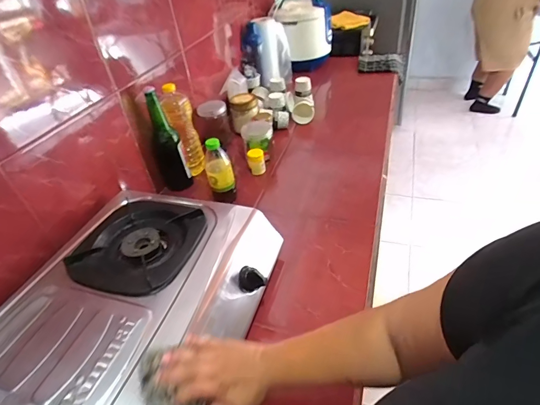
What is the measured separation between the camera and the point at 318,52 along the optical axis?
167.5 cm

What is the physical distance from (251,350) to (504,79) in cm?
272.6

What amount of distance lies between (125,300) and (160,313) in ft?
0.213

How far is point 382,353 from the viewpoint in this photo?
1.252 feet

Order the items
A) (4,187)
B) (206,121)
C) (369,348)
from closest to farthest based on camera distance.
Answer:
(369,348) < (4,187) < (206,121)

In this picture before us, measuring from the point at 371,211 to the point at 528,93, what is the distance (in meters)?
2.174

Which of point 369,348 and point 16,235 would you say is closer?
point 369,348

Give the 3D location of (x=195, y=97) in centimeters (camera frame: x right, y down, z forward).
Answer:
(-28.3, -39.8, 130.1)

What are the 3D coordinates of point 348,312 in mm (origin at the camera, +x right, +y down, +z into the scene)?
(145, 202, 629)

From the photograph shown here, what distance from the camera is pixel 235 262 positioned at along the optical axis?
63.7 cm

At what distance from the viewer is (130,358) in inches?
18.47

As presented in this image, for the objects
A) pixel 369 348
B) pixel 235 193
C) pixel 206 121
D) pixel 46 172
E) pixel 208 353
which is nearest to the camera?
pixel 369 348

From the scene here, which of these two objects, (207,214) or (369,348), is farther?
(207,214)

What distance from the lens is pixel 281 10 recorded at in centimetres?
154.3

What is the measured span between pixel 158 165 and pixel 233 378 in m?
0.687

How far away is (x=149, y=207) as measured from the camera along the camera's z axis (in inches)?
28.03

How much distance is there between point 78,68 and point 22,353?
2.198 meters

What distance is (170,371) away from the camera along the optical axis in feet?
1.417

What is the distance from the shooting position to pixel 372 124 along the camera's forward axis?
4.072ft

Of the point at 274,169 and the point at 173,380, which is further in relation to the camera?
the point at 274,169

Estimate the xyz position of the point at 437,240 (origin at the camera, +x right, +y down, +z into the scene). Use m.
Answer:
(1.024, 0.236, 2.098)

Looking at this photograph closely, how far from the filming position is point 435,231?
209.9cm

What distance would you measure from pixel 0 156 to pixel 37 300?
0.246 metres
